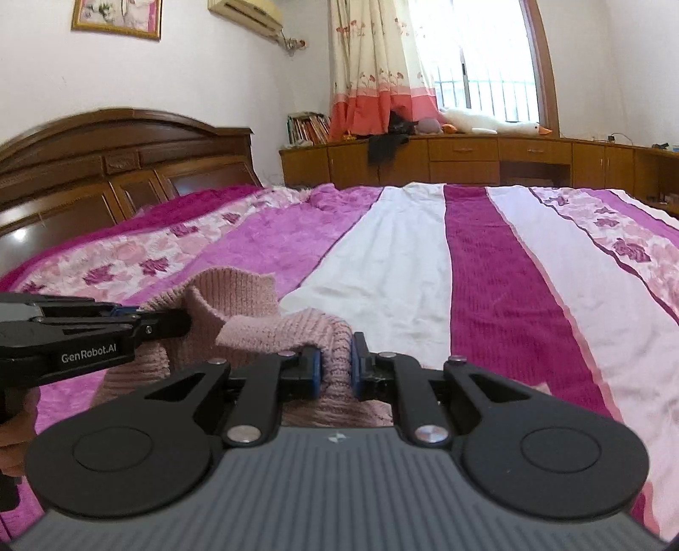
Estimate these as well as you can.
How far off is the point at (500, 193) from whoever took this picture? Use feet. Leave out the unit.
3.7
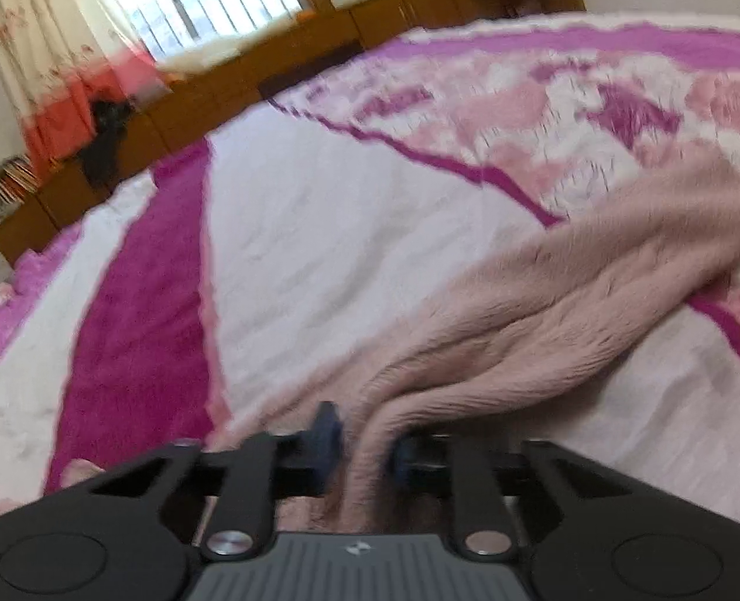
How far off is the point at (98, 5) from whoever took this picture? Use feet. Leave out the unit.
5.5
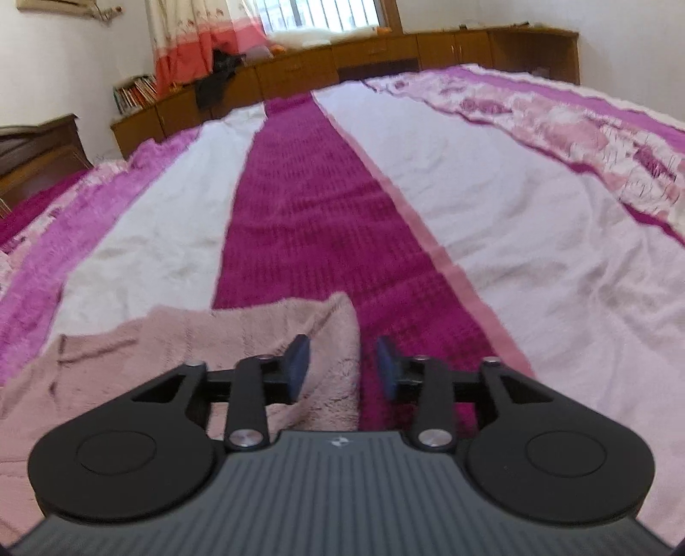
How far off is the point at (263, 258) from whoever took this picture? Use feet. Leave out the unit.
0.9
